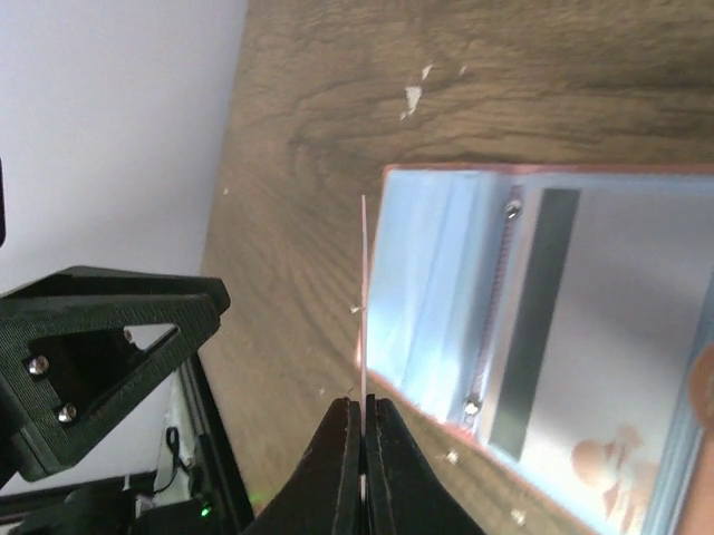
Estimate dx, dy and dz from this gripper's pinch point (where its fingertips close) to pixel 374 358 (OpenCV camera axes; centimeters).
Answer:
(0.8, 0.9, 11.3)

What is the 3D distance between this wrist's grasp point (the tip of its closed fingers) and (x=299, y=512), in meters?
0.043

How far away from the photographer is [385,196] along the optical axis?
0.200m

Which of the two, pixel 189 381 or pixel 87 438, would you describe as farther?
pixel 189 381

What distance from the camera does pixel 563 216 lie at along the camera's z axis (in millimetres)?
129

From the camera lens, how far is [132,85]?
1.627 feet

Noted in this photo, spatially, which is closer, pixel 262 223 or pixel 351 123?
pixel 351 123

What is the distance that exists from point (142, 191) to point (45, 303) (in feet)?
1.406

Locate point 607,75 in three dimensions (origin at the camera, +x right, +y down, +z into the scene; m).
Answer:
(0.077, -0.059, 0.131)

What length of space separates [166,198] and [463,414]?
1.682ft

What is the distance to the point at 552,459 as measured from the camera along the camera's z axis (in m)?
0.125

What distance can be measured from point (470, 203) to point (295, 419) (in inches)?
8.09

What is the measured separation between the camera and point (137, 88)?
50.0 cm

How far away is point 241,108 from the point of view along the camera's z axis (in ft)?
1.505

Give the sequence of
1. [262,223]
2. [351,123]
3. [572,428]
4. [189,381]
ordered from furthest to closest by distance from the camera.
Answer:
1. [189,381]
2. [262,223]
3. [351,123]
4. [572,428]

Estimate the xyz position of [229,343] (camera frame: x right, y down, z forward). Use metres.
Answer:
(-0.126, 0.077, 0.438)

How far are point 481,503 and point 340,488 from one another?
0.123 m

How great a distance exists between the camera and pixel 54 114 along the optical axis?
1.554 ft

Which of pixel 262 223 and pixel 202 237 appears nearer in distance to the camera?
pixel 262 223

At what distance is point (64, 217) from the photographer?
518 millimetres

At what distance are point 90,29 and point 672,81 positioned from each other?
54.2 centimetres

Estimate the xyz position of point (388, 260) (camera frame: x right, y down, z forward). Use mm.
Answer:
(16, -3, 200)

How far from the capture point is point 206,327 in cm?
17.7

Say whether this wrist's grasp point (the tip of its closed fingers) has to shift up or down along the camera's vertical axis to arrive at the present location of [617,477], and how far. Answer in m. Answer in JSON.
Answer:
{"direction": "down", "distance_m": 0.019}

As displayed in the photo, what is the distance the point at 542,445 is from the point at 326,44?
0.278m

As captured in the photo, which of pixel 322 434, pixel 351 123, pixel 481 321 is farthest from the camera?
pixel 351 123

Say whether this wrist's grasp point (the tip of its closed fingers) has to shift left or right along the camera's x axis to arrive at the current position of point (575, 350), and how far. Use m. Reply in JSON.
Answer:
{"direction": "right", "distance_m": 0.061}
